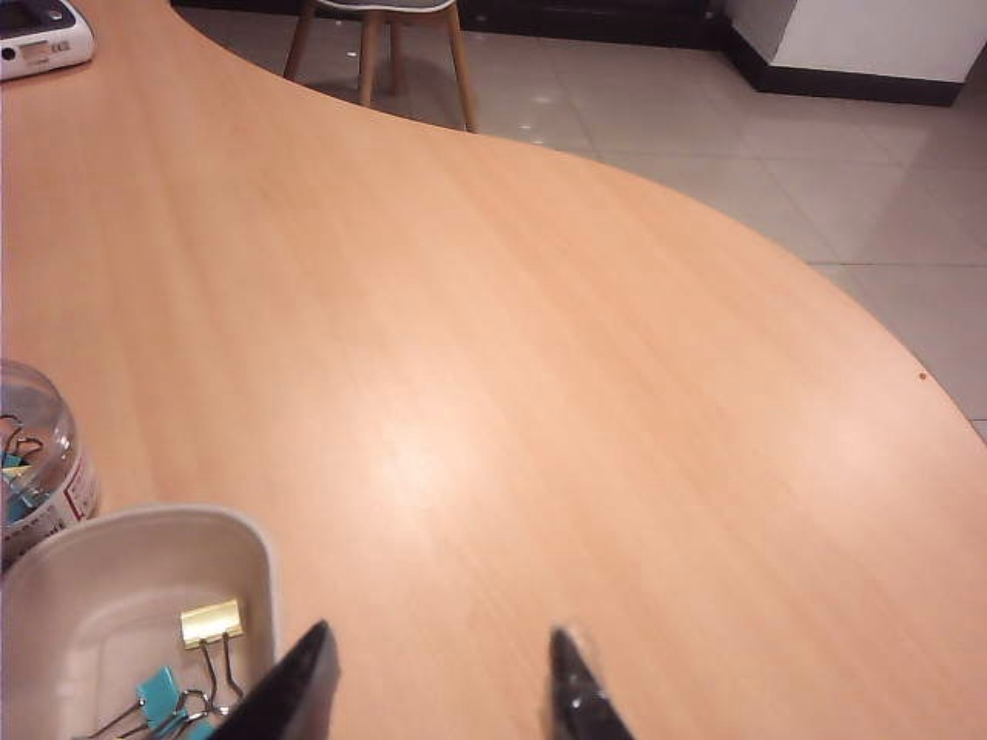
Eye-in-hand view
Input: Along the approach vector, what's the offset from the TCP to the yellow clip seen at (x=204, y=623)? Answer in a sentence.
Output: The axial distance from the jaws to the yellow clip seen at (x=204, y=623) is 15.4 cm.
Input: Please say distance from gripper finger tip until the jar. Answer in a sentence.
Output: The jar is located 30.8 cm from the end effector's fingertips.
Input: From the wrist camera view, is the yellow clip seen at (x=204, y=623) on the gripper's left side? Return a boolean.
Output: true
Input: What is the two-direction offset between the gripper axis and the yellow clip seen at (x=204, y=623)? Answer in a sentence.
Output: The in-plane displacement from the gripper axis to the yellow clip seen at (x=204, y=623) amounts to 13.4 cm left and 19.3 cm down.
